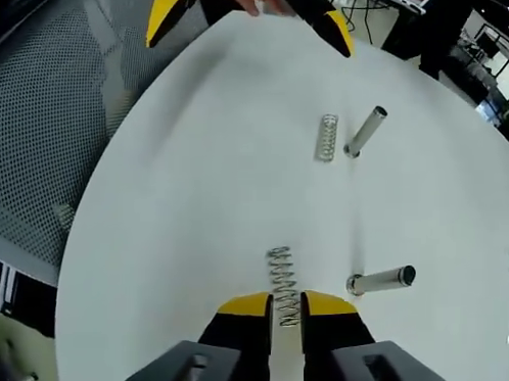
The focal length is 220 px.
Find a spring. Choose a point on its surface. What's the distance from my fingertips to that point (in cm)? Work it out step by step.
Where the fingertips would meet: pixel (285, 299), depth ≈ 12.5 cm
Spring: pixel (282, 275), depth ≈ 13.6 cm
Ahead = object depth − fingertip depth = 13.6 − 12.5 = 1.1 cm
Right of the fingertips ≈ -0.2 cm
Down from the fingertips ≈ -1.2 cm
Distance = √(ahead² + right² + down²) = √(1.1² + (-0.2)² + (-1.2)²) = 1.6 cm
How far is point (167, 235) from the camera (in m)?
0.13
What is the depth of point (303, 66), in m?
0.25
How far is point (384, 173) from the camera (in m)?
0.20
